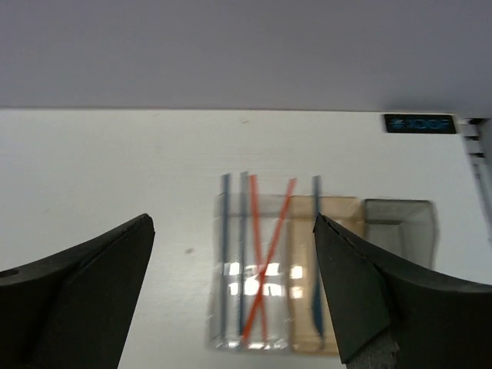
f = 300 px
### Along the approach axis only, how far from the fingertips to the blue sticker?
281 millimetres

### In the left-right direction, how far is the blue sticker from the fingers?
265 millimetres right

